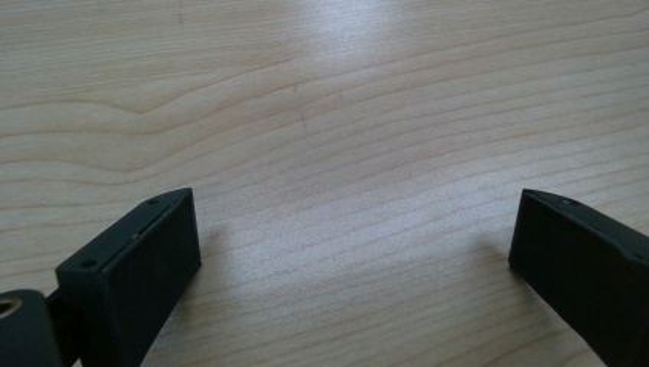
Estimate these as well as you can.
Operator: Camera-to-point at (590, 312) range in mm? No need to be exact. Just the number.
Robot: 67
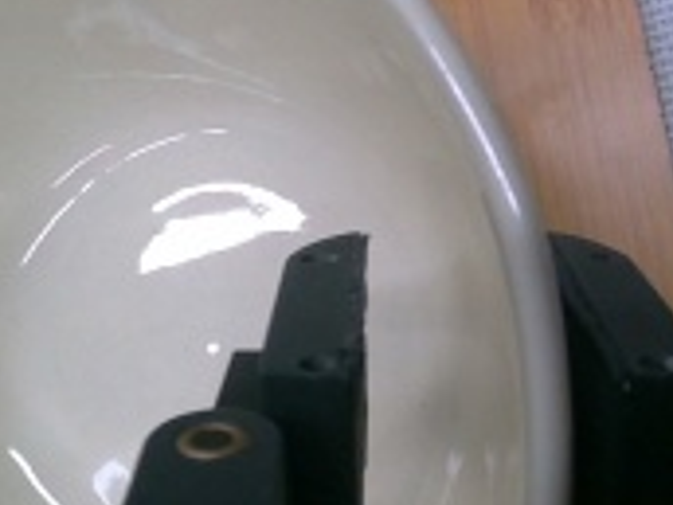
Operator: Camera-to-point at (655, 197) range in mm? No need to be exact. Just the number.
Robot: 121
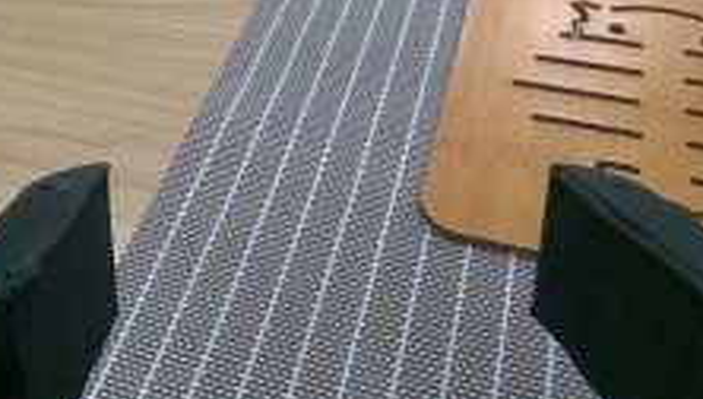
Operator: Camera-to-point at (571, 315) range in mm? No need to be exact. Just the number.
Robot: 96
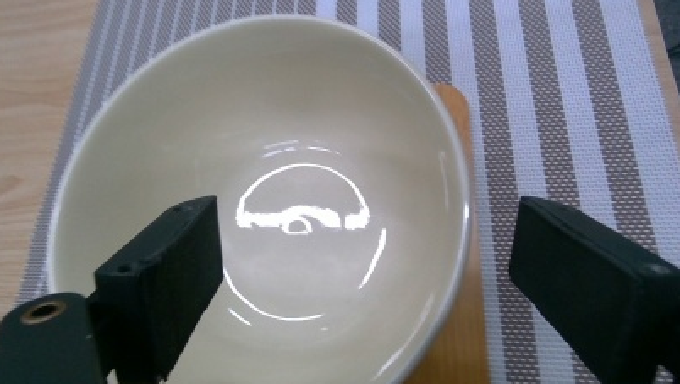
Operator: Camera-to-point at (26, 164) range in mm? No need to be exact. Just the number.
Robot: 212
